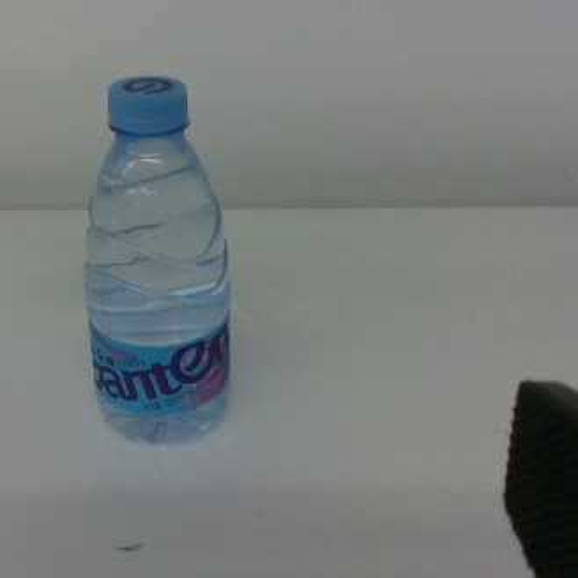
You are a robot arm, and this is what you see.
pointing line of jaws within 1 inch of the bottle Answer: No
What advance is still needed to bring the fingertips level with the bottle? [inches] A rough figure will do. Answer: Estimated 8 inches.
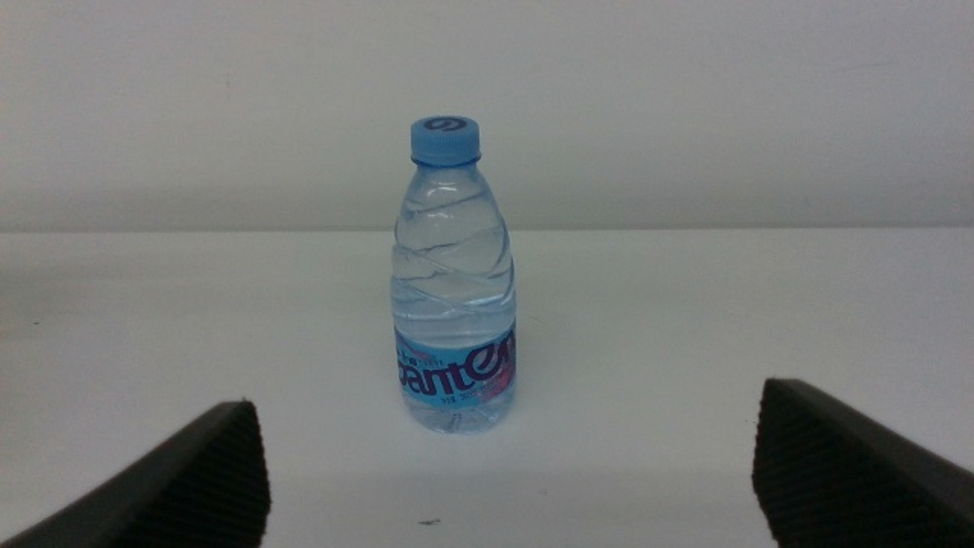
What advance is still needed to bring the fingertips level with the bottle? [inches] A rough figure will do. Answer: Estimated 8 inches.
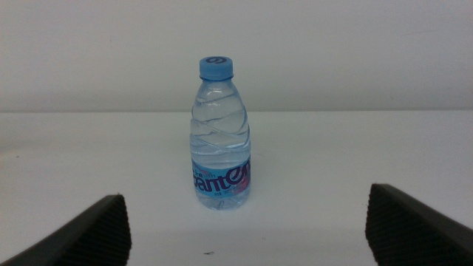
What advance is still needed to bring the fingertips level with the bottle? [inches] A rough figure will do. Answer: Estimated 8 inches.
